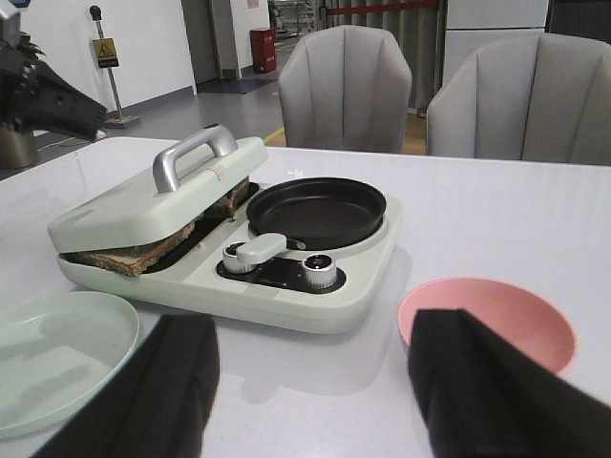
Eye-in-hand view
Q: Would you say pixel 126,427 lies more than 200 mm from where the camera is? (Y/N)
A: N
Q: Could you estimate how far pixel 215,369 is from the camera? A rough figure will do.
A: 105 mm.
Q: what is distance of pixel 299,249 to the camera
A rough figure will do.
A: Somewhere near 490 mm.
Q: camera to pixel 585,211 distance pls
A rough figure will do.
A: 664 mm or so.
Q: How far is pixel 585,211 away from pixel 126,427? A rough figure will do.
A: Estimated: 728 mm.
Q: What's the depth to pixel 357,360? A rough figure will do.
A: Roughly 426 mm.
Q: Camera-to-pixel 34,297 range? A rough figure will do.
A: About 555 mm.
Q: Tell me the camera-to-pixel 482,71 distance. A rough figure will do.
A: Estimated at 1245 mm.
